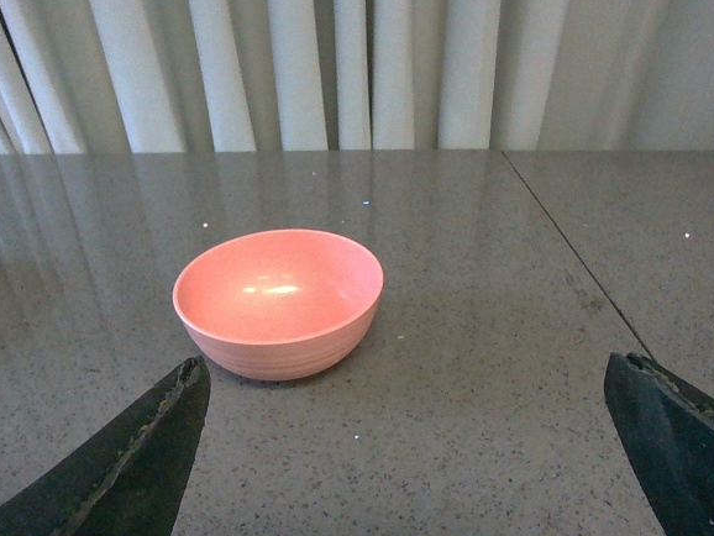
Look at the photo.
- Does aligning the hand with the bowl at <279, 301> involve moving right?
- no
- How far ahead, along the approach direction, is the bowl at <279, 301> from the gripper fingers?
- 24.4 centimetres
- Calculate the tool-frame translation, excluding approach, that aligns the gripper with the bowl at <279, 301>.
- 6.6 centimetres left / 15.7 centimetres down
